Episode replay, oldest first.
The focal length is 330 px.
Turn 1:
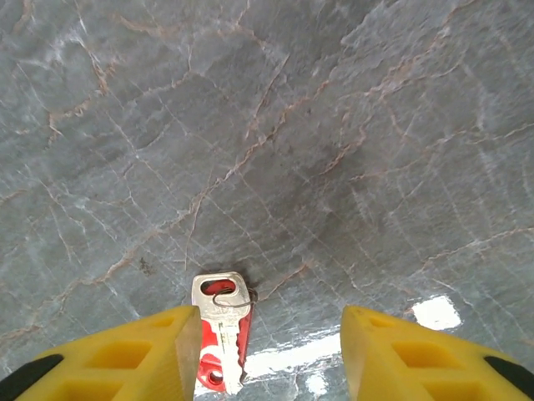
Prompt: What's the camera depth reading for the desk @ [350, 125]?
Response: 124 millimeters

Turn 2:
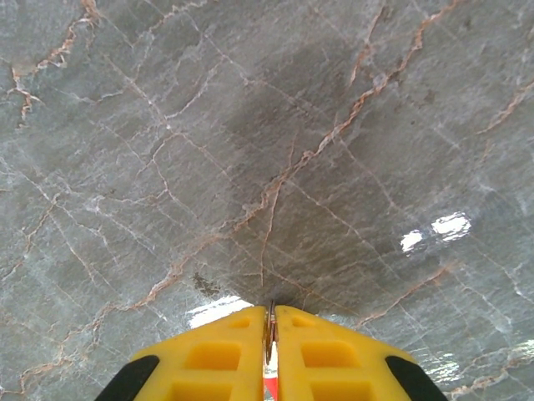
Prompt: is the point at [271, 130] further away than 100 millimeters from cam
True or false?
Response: false

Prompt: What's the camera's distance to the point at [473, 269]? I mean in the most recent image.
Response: 87 millimeters

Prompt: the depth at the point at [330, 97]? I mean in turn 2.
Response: 79 millimeters

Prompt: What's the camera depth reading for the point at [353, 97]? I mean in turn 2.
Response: 78 millimeters

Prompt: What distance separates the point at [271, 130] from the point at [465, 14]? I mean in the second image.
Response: 49 millimeters

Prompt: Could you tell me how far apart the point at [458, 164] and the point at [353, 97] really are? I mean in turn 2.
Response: 30 millimeters

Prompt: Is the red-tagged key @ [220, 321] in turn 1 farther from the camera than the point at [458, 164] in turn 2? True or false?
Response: true

